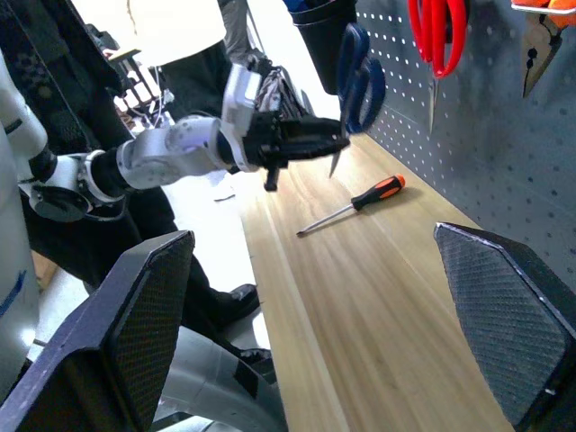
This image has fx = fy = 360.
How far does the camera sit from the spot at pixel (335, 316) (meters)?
The camera is 0.400 m from the spot at pixel (335, 316).
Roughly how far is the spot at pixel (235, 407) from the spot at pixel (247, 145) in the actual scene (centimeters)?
I get 39.4 cm.
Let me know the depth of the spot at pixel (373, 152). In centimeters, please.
The depth is 65.2 cm.
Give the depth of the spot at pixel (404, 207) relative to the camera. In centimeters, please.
About 50.3 cm from the camera.
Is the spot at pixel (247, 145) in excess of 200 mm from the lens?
yes
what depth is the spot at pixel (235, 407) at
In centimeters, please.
About 52.8 cm.
